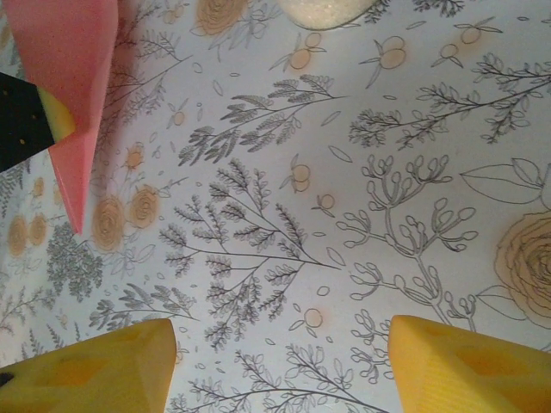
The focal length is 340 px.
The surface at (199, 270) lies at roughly 197 millimeters from the camera.
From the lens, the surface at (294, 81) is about 175 millimeters away.
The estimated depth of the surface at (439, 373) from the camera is 67 millimeters.
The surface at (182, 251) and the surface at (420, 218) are 137 millimeters apart.
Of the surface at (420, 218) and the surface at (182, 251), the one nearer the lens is the surface at (420, 218).
